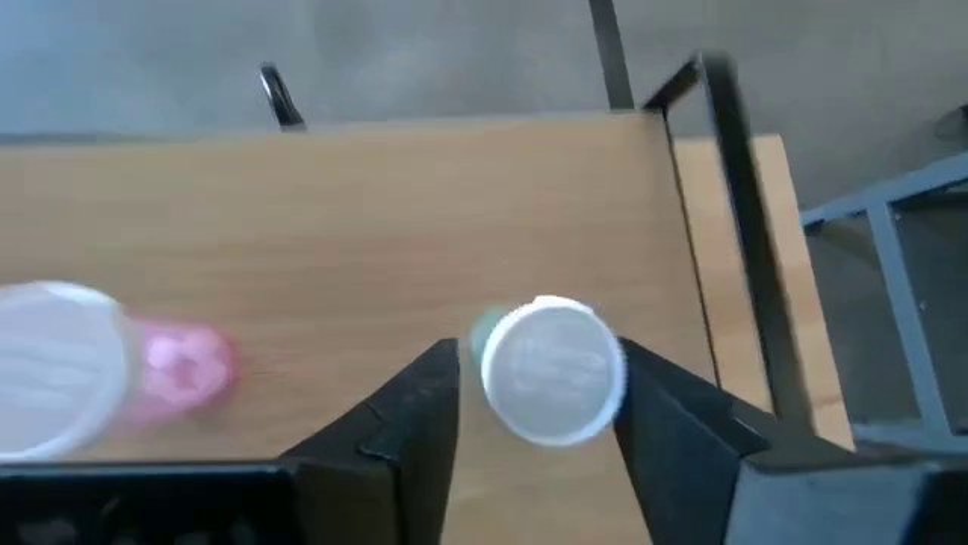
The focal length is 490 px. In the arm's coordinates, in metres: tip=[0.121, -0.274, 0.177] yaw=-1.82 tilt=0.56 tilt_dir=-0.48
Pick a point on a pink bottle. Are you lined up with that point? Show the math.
Pink bottle: at (76, 377)
Where the gripper would land: (541, 356)
Gap right in the image: about -0.079 m
Gap up in the image: about -0.005 m
Image right, in the arm's axes = (cos(yaw), sin(yaw)) = (cos(-1.82), sin(-1.82)) = (-0.247, -0.969)
Image up, in the arm's axes = (-sin(yaw), cos(yaw)) = (0.969, -0.247)
Move = gap right * image right + gap up * image up = -0.079 * (-0.247, -0.969) + (-0.005) * (0.969, -0.247) = (0.015, 0.078) m
Target = tip + move = (0.121, -0.274) + (0.015, 0.078) = (0.136, -0.196) m
Distance to move = sqrt(0.015^2 + 0.078^2) = 0.079 m
Lined up (within 0.02 m)? 0.079 >= 0.02, so no
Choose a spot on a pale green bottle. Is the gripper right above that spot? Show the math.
Pale green bottle: at (548, 368)
Where the gripper would land: (541, 356)
Gap right in the image: about -0.003 m
Gap up in the image: about -0.003 m
Image right, in the arm's axes = (cos(yaw), sin(yaw)) = (cos(-1.82), sin(-1.82)) = (-0.247, -0.969)
Image up, in the arm's axes = (-sin(yaw), cos(yaw)) = (0.969, -0.247)
Move = gap right * image right + gap up * image up = -0.003 * (-0.247, -0.969) + (-0.003) * (0.969, -0.247) = (-0.002, 0.004) m
Target = tip + move = (0.121, -0.274) + (-0.002, 0.004) = (0.119, -0.270) m
Distance to move = sqrt((-0.002)^2 + 0.004^2) = 0.004 m
Lined up (within 0.02 m)? 0.004 < 0.02, so yes
